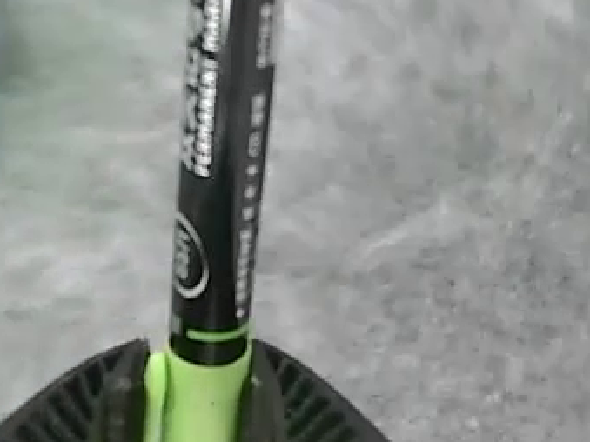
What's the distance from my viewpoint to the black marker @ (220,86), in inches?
4.0 inches

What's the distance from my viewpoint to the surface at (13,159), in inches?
7.4 inches

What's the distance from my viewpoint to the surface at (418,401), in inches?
8.4 inches

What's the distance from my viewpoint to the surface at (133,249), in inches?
7.7 inches

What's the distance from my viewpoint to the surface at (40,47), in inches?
7.2 inches

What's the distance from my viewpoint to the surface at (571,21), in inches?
7.6 inches

